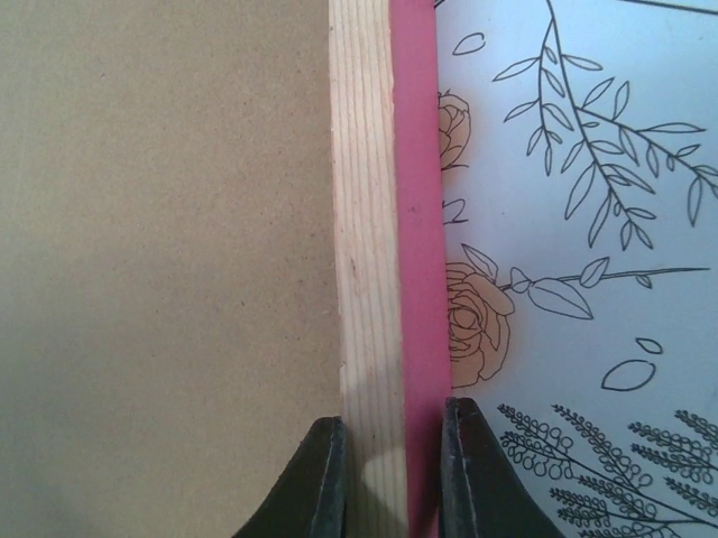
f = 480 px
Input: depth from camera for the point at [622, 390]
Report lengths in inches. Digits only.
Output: 3.2
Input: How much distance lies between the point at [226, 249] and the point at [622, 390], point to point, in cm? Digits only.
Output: 9.7
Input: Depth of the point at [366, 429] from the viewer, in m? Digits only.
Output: 0.087
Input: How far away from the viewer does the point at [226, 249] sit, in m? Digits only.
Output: 0.129
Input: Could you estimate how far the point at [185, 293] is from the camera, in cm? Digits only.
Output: 13.7
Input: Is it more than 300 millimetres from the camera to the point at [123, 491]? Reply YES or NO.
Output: NO
